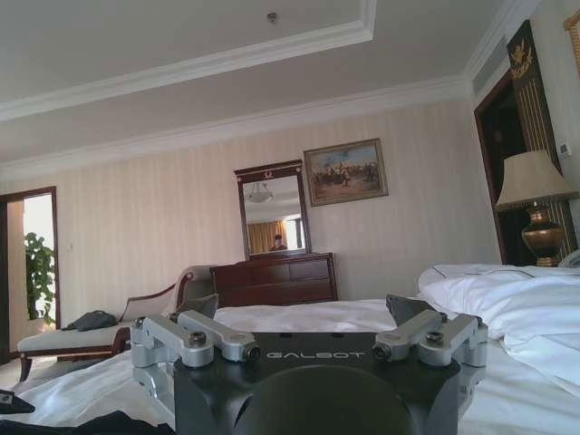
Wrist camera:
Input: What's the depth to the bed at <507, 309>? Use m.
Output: 0.6
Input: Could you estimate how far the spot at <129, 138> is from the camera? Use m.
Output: 4.1
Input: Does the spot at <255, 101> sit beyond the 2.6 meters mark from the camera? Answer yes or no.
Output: Yes.
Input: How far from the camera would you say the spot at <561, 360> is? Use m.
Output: 0.4
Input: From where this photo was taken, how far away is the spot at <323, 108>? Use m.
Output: 3.7
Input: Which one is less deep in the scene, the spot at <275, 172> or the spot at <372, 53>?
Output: spot at <372, 53>
